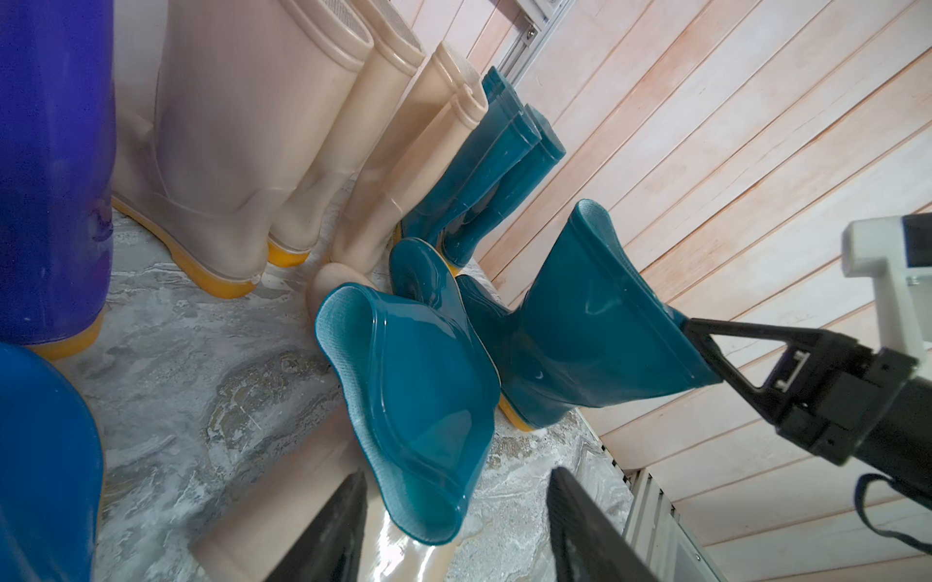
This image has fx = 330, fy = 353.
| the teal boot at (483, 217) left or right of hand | right |
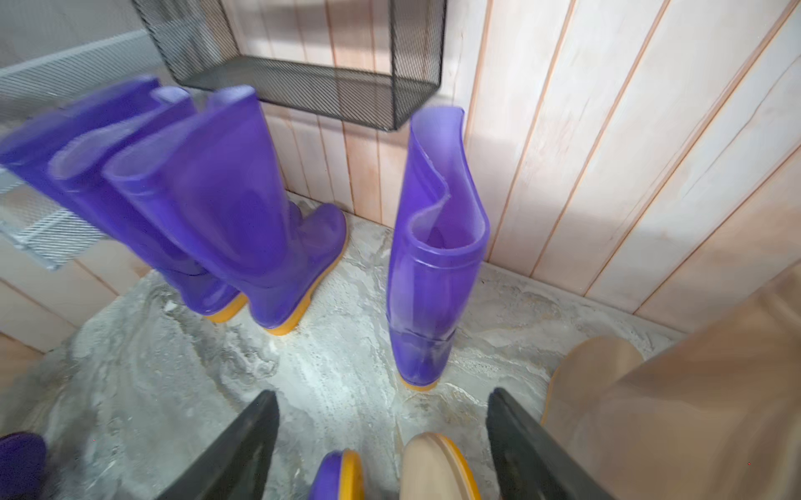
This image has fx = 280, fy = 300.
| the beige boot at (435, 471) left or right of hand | right |
